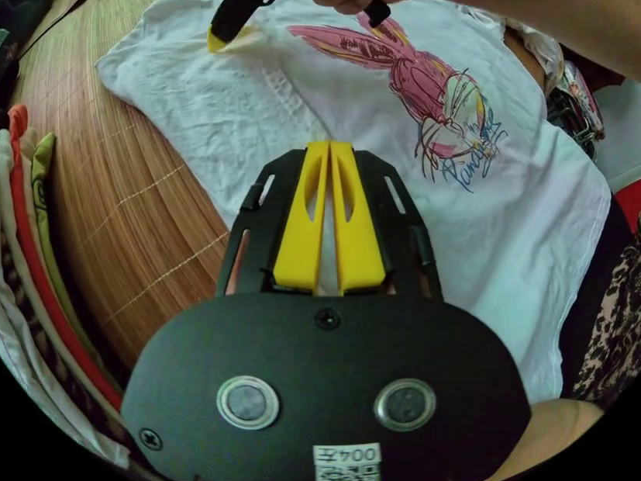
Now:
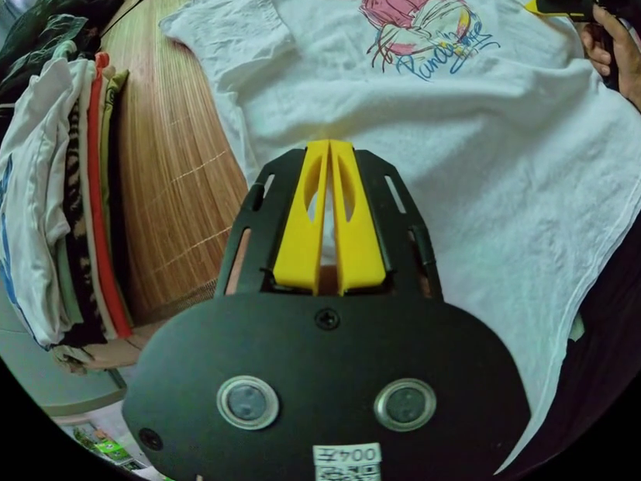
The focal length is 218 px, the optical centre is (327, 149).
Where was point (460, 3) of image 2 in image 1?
[472, 84]
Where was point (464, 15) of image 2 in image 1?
[478, 100]
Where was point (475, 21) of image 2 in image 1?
[487, 107]
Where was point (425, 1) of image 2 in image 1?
[446, 80]
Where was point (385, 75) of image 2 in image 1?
[435, 186]
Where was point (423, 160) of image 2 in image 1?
[475, 268]
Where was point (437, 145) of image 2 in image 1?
[482, 252]
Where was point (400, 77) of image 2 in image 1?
[448, 188]
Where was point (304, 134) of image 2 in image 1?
hidden
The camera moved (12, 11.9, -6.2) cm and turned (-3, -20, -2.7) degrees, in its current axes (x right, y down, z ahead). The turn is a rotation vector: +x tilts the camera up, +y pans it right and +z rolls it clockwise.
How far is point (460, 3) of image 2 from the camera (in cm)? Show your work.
In image 1: (472, 84)
Lens distortion: too large to triangulate
Depth by eye ~ 25.5 cm
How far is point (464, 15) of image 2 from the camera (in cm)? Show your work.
In image 1: (478, 100)
Lens distortion: too large to triangulate
Depth by eye ~ 24.4 cm
